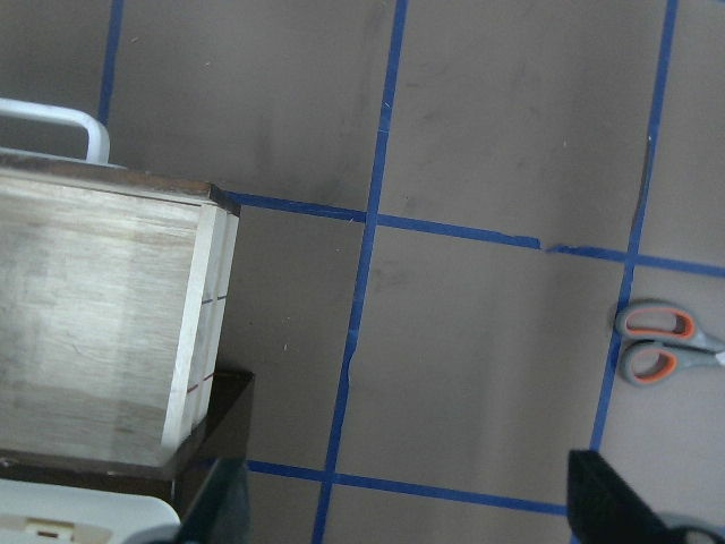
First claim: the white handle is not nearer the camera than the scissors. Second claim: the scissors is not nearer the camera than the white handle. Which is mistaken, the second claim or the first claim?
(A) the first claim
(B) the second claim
(A)
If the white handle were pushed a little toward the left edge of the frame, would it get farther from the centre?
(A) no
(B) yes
(B)
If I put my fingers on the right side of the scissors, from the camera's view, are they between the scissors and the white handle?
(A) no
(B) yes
(A)
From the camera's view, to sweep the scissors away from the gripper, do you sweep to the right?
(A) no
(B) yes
(B)
